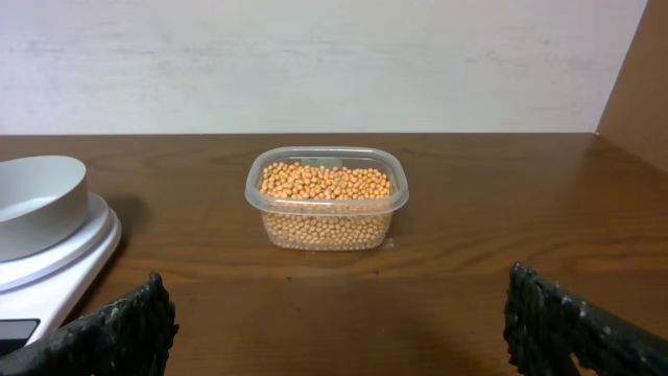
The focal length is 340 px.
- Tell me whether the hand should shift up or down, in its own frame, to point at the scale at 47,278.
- down
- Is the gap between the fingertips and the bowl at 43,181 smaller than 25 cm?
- no
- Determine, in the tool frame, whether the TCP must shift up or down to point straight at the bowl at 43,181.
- down
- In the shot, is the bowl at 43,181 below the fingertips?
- no
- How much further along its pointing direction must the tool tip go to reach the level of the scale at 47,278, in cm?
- 14.6 cm
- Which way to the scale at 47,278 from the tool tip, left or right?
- left
